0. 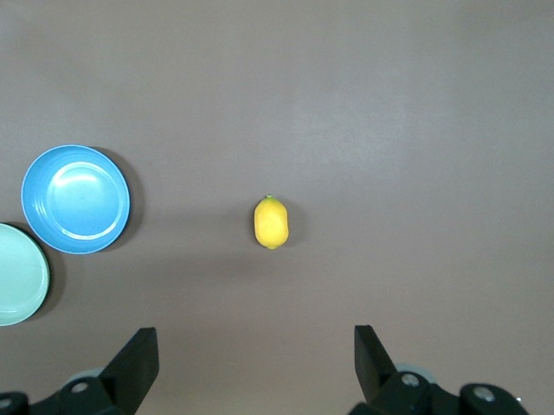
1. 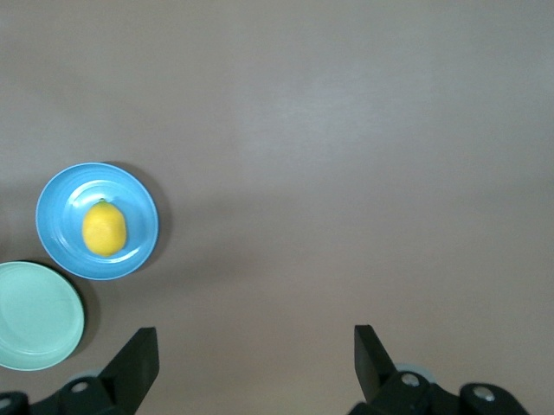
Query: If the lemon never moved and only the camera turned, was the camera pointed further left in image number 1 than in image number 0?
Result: No.
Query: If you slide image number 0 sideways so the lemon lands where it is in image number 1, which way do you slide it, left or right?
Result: Left.
